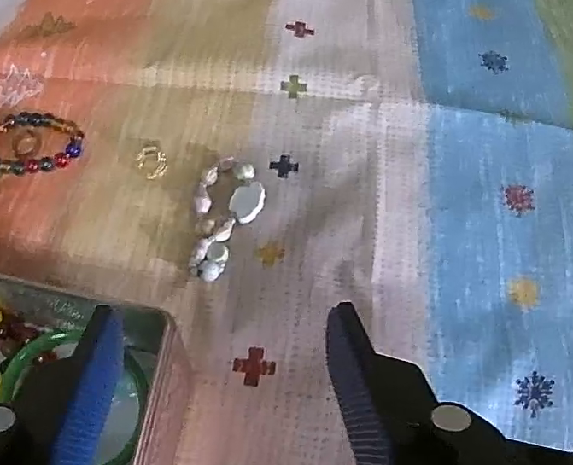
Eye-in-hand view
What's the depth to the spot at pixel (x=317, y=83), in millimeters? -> 324 mm, roughly.
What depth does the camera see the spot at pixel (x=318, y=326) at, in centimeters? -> I'd say 25.1 cm.
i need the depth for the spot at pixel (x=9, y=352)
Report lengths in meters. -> The depth is 0.231 m.
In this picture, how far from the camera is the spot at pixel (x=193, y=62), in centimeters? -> It's roughly 33.2 cm from the lens.
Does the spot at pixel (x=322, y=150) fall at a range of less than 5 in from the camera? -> no
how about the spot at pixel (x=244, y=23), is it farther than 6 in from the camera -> yes
